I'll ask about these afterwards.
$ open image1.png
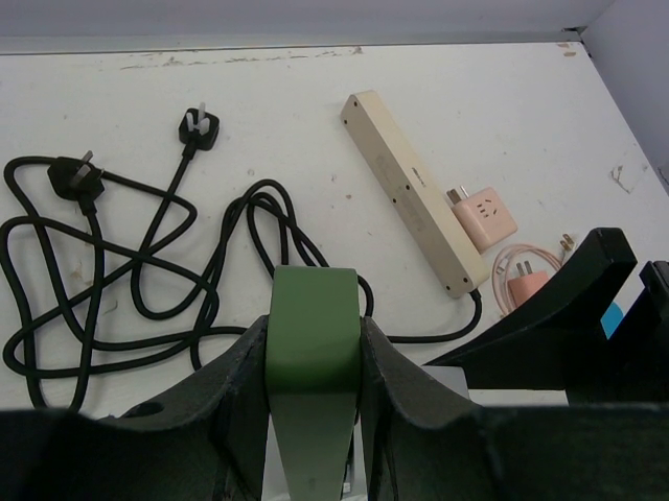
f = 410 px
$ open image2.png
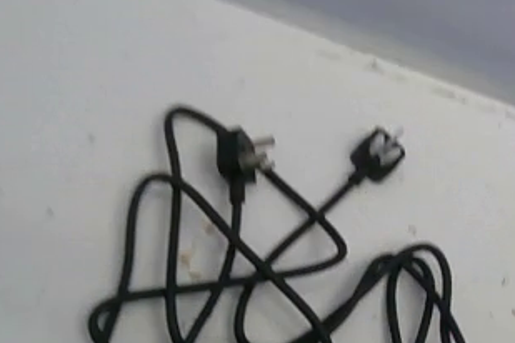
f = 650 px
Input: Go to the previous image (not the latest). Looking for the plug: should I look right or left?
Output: Right
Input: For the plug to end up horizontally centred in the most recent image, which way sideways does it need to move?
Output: Left
